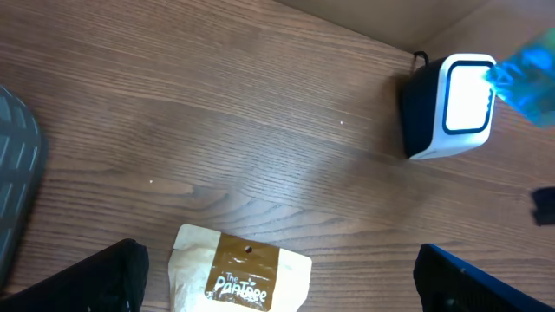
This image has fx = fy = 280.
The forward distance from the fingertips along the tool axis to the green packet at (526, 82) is 18.4 cm.
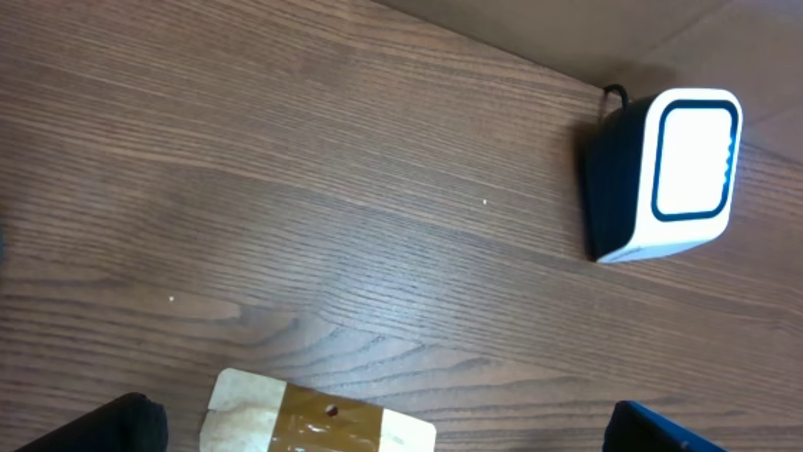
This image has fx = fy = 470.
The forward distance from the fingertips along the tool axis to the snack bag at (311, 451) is 13.3 cm.
